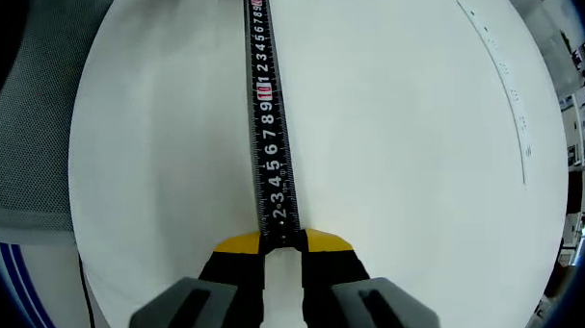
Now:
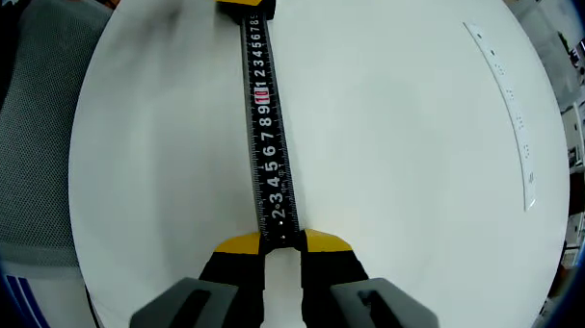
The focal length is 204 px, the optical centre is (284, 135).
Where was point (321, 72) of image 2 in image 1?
[318, 33]
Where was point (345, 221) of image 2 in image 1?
[343, 170]
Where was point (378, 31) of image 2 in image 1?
[373, 2]
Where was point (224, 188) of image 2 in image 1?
[222, 135]
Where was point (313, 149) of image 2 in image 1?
[310, 98]
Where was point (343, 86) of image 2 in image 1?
[339, 45]
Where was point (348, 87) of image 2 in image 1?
[344, 46]
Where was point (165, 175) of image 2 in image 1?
[164, 127]
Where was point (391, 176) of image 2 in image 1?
[388, 128]
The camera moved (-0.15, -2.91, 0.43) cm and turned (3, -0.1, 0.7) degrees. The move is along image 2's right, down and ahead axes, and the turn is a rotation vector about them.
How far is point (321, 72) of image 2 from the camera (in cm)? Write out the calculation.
Same point in image 1: (318, 33)
Lens distortion: too large to triangulate
Depth: about 15.9 cm
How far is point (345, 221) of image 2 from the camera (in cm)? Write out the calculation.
Same point in image 1: (343, 170)
Lens distortion: too large to triangulate
Depth: about 12.7 cm
